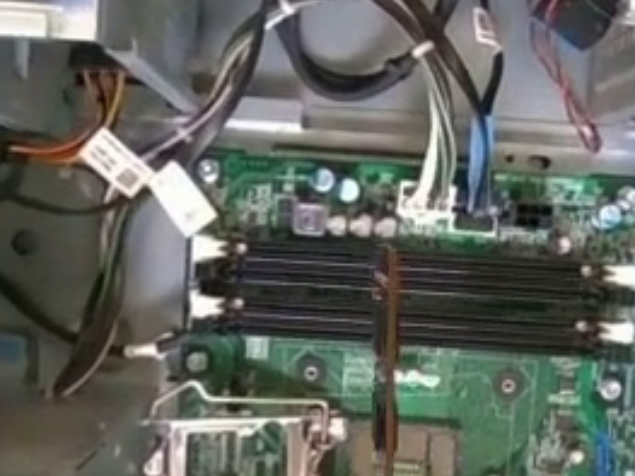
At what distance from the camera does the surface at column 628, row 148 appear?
Approximately 0.365 m.
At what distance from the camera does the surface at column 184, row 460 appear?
Approximately 0.359 m.
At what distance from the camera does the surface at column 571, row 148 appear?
Approximately 0.365 m.
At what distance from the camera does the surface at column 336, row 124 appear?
Approximately 0.367 m.
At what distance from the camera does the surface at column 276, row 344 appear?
Approximately 0.359 m.
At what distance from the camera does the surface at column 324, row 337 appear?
Approximately 0.354 m.
